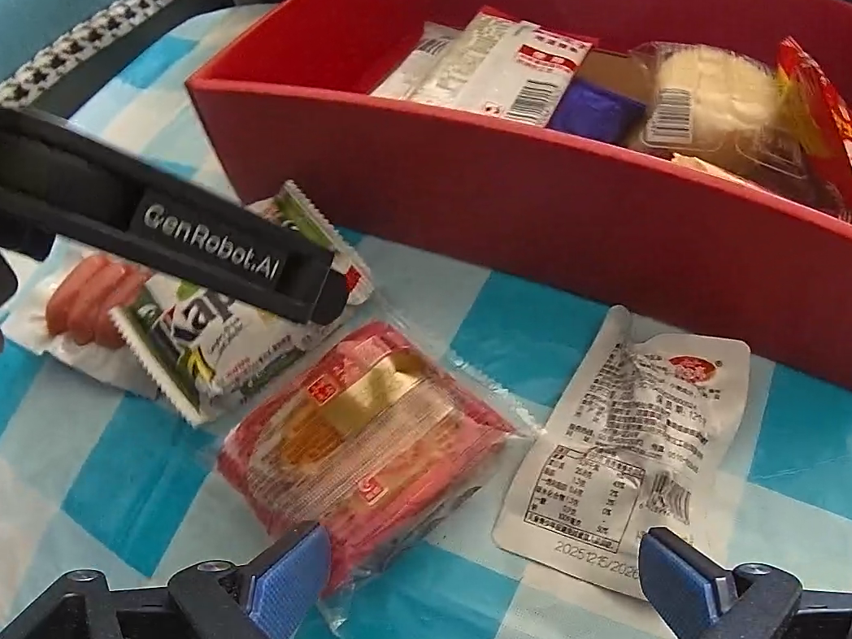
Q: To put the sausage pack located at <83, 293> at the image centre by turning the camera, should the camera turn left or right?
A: left
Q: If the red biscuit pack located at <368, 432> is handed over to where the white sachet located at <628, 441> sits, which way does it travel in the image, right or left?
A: right
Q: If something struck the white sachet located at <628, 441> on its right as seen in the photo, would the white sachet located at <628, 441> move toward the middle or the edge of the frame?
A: the middle
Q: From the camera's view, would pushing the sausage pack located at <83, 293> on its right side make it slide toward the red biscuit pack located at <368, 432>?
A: no
